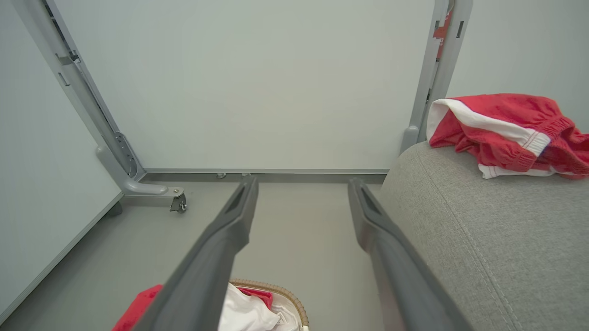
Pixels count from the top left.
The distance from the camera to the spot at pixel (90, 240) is 74 cm.
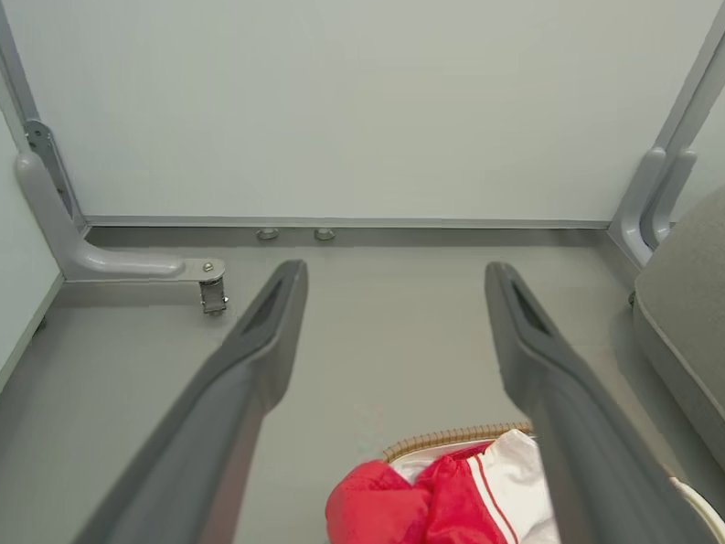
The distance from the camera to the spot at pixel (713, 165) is 74 cm.
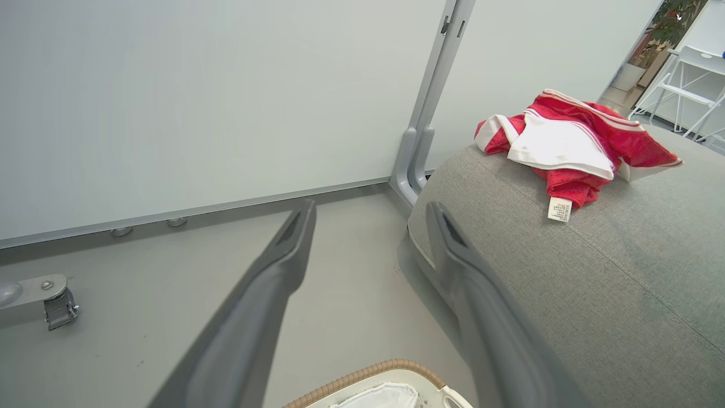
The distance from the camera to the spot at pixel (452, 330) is 54 cm.
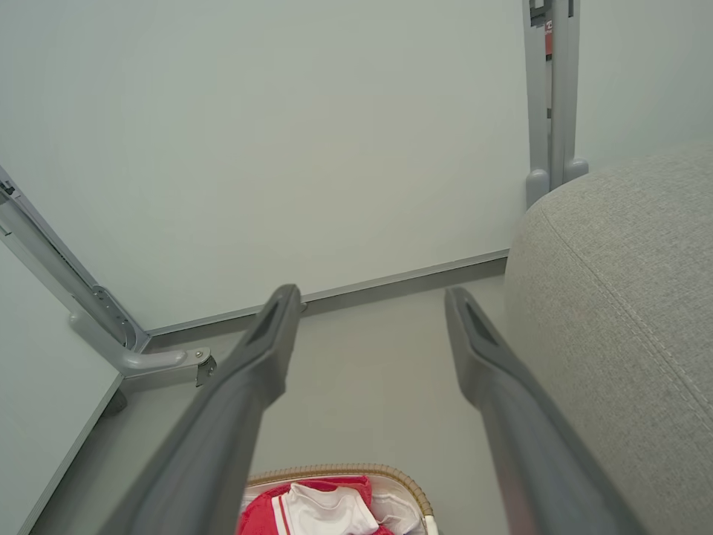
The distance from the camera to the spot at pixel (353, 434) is 62 cm.
